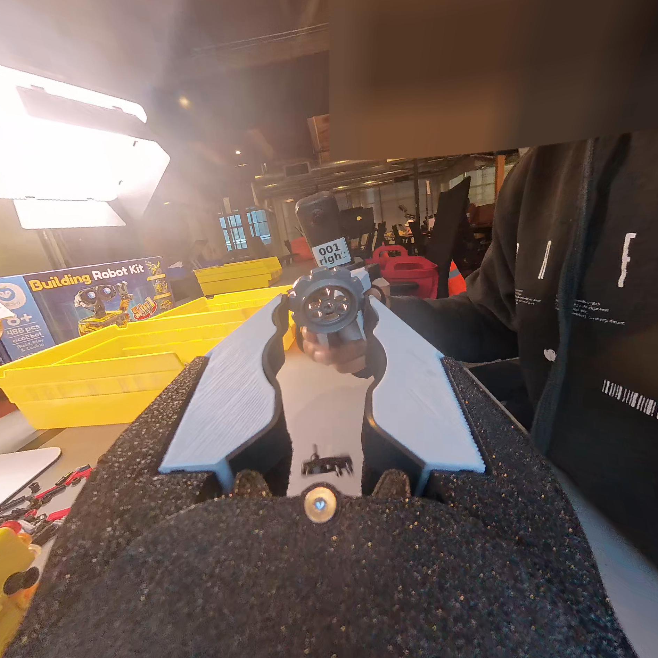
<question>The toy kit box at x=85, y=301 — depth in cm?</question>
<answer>55.8 cm</answer>
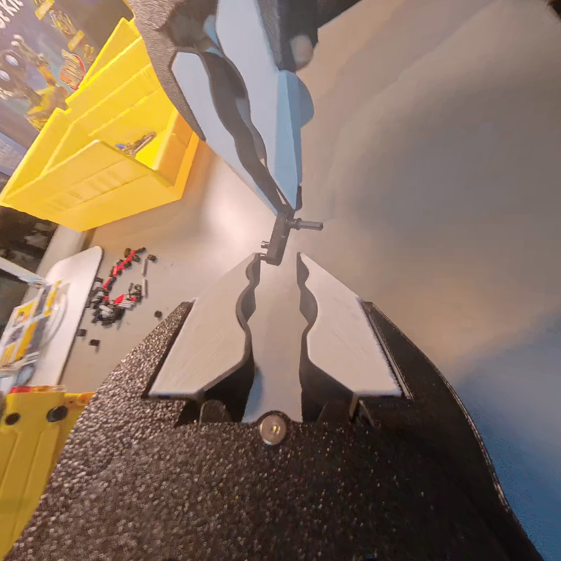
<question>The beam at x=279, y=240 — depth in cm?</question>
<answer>14.3 cm</answer>
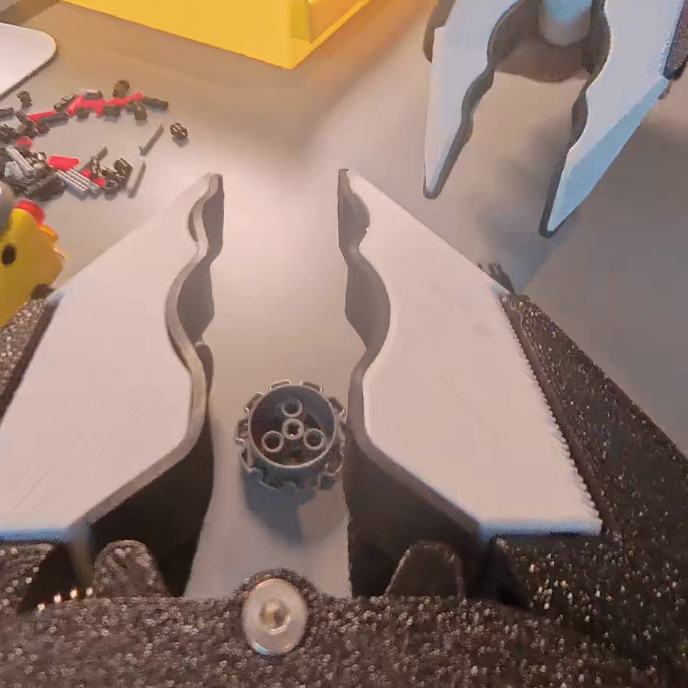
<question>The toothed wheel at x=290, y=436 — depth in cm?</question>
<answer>20.6 cm</answer>
